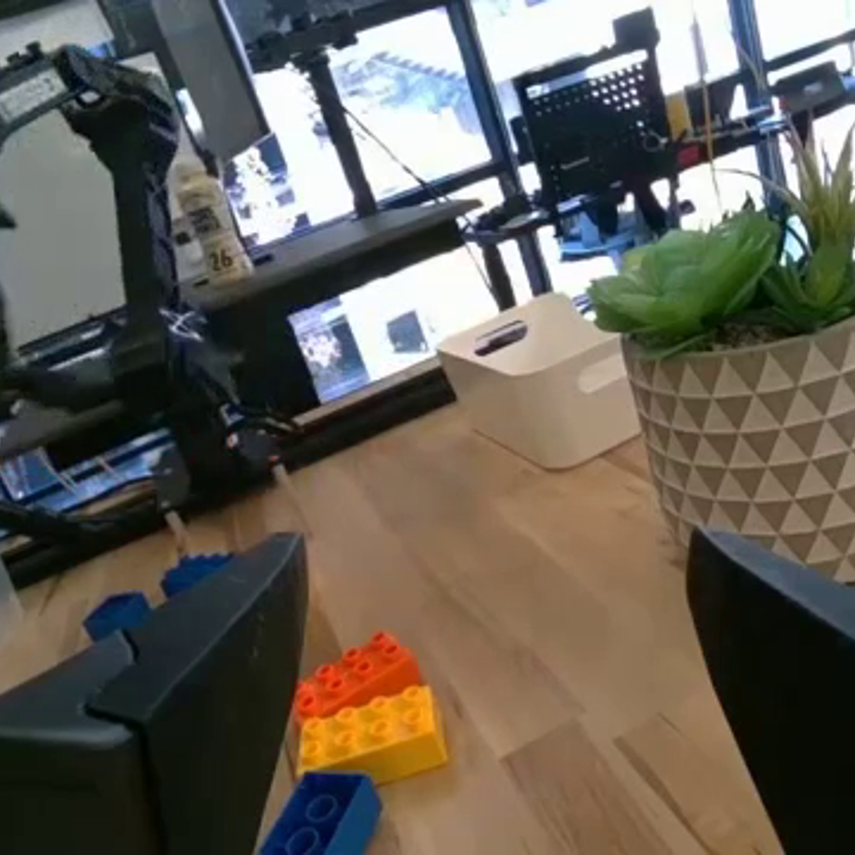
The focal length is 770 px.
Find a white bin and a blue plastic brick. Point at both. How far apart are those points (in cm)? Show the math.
White bin: at (542, 383), depth ≈ 53.5 cm
Blue plastic brick: at (326, 818), depth ≈ 30.5 cm
Difference across the image ≈ 22.1 cm
Depth difference = 53.5 - 30.5 = 23.0 cm
Distance = √(difference across the image² + depth difference²) = √(22.1² + 23.0²) = 31.9 cm
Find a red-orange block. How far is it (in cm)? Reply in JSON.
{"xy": [374, 673], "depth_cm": 38.3}
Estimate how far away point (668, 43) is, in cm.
278.5
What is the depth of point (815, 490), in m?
0.335
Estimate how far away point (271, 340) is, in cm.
111.2
